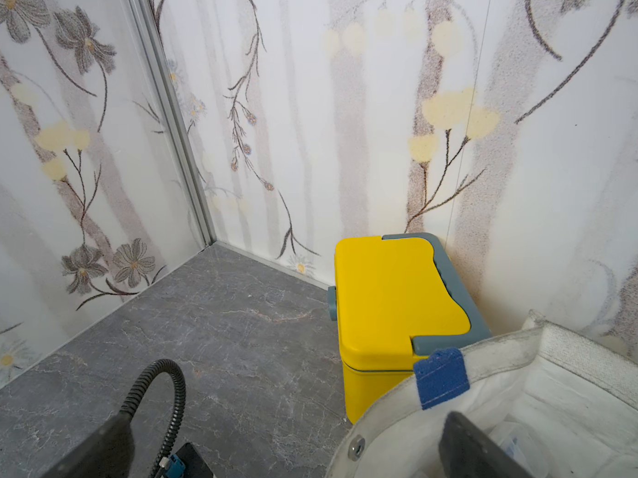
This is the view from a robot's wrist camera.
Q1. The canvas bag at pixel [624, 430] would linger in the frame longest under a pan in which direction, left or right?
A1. Right

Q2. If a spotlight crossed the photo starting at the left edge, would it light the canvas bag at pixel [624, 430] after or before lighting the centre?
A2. After

